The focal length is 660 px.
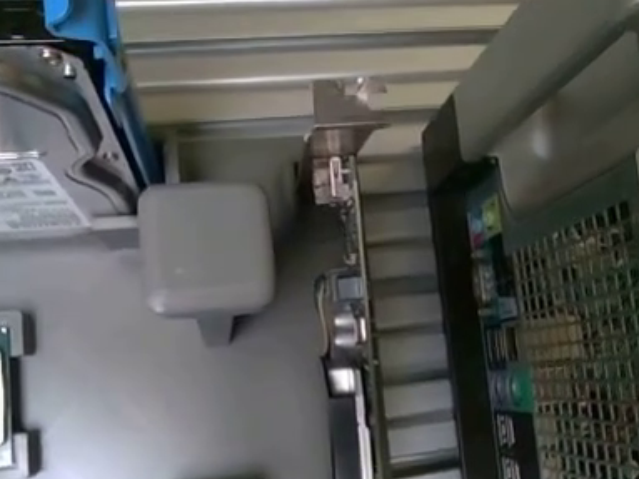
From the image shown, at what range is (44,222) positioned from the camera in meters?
0.25

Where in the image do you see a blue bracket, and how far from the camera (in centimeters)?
[77,4], 13.7 centimeters

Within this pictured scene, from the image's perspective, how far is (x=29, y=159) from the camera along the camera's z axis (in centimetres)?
18.2

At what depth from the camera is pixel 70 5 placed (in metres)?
0.13

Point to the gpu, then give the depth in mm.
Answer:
[356,449], 196 mm

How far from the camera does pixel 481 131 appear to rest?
23.7 cm

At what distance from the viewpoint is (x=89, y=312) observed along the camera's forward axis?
27.1cm

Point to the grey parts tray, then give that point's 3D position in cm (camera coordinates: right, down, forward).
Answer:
(82,306), at (-9.8, 2.8, 27.1)

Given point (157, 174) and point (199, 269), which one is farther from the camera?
point (157, 174)

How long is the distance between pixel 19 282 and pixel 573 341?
21.5cm

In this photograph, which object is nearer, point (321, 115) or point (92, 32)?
point (92, 32)

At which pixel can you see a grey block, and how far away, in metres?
(206, 252), 0.143 metres

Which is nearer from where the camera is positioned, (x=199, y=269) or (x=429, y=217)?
(x=199, y=269)

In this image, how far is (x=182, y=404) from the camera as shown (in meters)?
0.27

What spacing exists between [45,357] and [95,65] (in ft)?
0.51

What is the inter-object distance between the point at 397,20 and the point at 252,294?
0.730 feet

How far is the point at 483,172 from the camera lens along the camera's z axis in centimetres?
26.5

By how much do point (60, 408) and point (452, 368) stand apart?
162 mm

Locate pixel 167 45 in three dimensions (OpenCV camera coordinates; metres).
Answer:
(-0.069, -0.088, 0.306)

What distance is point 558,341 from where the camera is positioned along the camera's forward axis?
21.6 centimetres

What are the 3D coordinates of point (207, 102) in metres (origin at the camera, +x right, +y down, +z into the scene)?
(-0.051, -0.061, 0.303)
